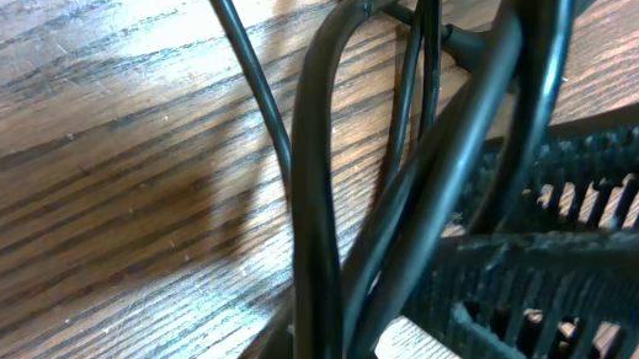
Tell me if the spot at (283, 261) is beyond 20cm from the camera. nope
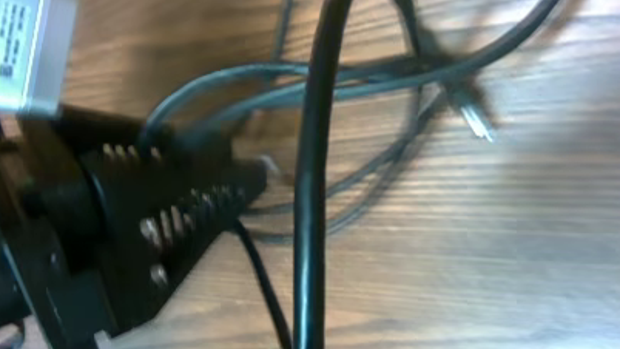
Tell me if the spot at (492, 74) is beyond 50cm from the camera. nope
